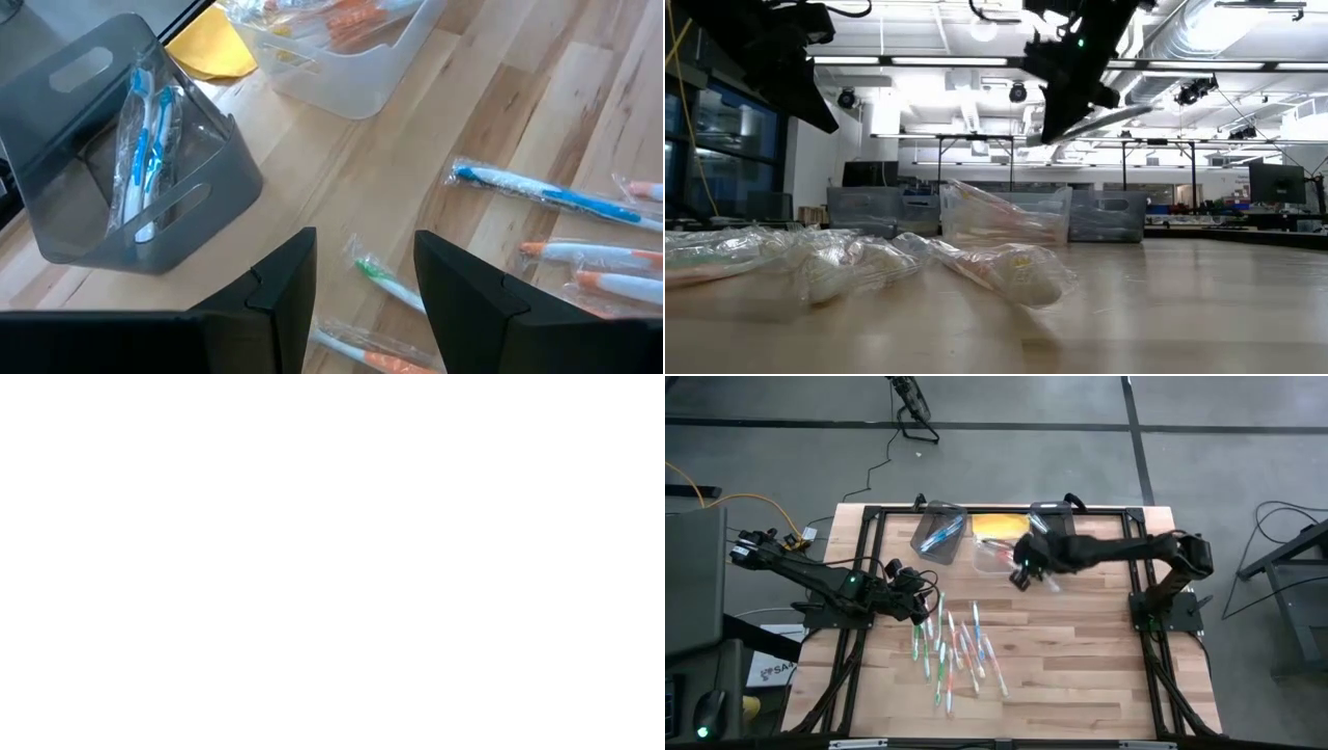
Question: Give the end-effector-frame move to the green toothbrush located at [391, 286], all three parts.
1. 29 mm to the left, 84 mm down, 96 mm forward 2. 29 mm to the right, 84 mm down, 96 mm forward 3. 29 mm to the left, 84 mm up, 96 mm forward 4. 29 mm to the right, 84 mm up, 96 mm forward
Answer: 2.

